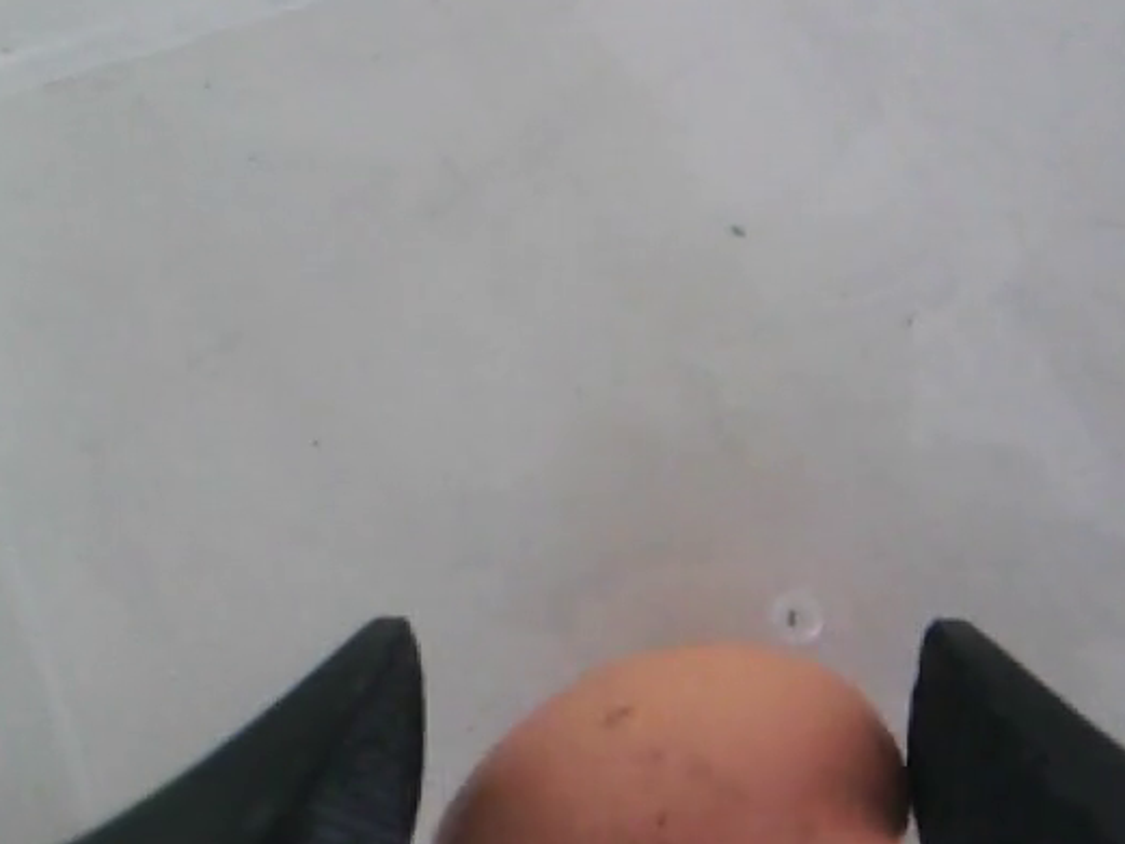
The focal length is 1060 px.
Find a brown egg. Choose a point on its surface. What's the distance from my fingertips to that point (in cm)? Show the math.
Where the fingertips would meet: pixel (672, 694), depth ≈ 12.0 cm
Brown egg: pixel (692, 812), depth ≈ 10.3 cm
Ahead = object depth − fingertip depth = 10.3 − 12.0 = -1.7 cm
Right of the fingertips ≈ 0.2 cm
Down from the fingertips ≈ 0.7 cm
Straight-line distance = √(ahead² + right² + down²) = √((-1.7)² + 0.2² + 0.7²) = 1.8 cm
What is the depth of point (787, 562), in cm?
15.2
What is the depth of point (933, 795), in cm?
11.0
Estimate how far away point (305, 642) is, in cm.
16.4
